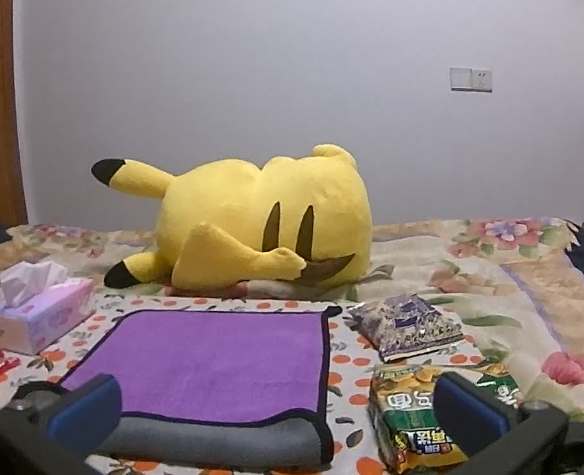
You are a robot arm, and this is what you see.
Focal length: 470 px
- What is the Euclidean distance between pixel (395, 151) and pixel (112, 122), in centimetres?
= 118.6
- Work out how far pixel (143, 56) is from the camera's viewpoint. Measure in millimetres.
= 1813
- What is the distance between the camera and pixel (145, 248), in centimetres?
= 107.2
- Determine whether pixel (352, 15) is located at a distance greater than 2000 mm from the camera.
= No.
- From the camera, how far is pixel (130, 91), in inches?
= 73.1
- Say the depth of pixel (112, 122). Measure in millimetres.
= 1896
